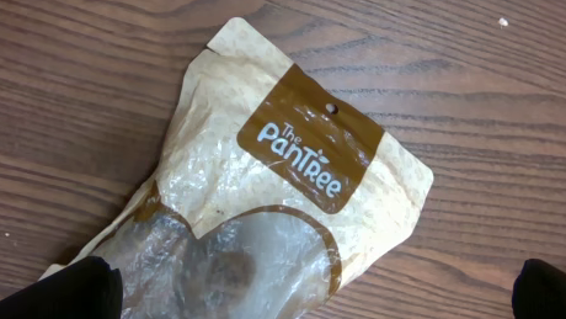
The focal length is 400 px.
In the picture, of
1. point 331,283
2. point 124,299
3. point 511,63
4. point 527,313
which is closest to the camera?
point 527,313

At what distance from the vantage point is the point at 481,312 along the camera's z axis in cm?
26.1

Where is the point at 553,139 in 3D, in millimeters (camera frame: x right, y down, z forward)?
(179, -13, 254)

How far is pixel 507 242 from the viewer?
258mm

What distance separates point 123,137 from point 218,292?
0.100 m

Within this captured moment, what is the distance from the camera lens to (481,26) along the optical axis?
0.242m

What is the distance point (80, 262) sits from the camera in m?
0.089

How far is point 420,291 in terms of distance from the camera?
25.6 centimetres

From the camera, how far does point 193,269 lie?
20.7 cm

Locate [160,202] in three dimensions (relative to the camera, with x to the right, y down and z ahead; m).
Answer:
(-0.059, 0.021, 0.197)

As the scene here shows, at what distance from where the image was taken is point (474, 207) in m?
0.253

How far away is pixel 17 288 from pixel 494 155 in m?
0.294

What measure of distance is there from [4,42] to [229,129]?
134 mm

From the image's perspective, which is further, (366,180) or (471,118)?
(471,118)

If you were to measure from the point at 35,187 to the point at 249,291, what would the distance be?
0.132 meters

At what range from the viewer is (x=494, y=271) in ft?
0.850

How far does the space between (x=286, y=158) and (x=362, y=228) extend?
2.34 inches

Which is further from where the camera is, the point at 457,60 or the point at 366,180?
the point at 457,60

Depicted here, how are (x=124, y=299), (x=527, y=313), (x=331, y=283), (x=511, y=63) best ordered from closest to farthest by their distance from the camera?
1. (x=527, y=313)
2. (x=124, y=299)
3. (x=331, y=283)
4. (x=511, y=63)

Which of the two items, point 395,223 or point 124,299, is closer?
point 124,299

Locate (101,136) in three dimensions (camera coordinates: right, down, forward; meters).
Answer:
(-0.101, -0.013, 0.229)

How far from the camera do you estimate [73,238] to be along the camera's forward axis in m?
0.232

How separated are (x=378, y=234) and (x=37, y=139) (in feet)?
0.644
